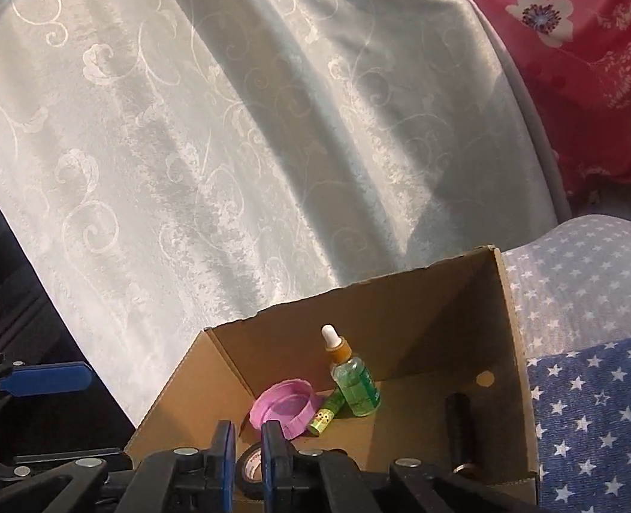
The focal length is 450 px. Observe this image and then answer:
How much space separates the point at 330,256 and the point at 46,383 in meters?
0.872

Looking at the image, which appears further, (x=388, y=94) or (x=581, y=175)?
(x=581, y=175)

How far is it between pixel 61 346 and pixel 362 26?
6.392 ft

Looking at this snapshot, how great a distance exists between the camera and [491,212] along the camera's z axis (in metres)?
1.083

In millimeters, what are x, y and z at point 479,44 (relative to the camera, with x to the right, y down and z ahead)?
(390, -497, 905)

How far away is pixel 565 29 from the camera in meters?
0.971

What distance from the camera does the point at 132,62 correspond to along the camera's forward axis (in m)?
0.573

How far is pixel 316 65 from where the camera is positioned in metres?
0.889

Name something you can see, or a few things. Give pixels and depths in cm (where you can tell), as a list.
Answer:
- green dropper bottle [354, 383]: 37.5 cm
- blue star cloth [624, 455]
- pink lid [285, 409]
- pale patterned curtain [222, 126]
- open cardboard box [516, 395]
- small green tube [325, 415]: 39.6 cm

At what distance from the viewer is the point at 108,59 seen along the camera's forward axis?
552 millimetres

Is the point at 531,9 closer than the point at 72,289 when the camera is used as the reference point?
No

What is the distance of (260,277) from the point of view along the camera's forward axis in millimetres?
771

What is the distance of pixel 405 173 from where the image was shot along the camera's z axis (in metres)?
1.048

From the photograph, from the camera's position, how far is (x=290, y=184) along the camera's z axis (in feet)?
3.208

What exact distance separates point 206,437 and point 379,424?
16.6 cm

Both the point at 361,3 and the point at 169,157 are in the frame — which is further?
the point at 361,3

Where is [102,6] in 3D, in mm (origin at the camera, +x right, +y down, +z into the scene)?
(-292, -386, 534)

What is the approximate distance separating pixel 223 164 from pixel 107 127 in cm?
20.9
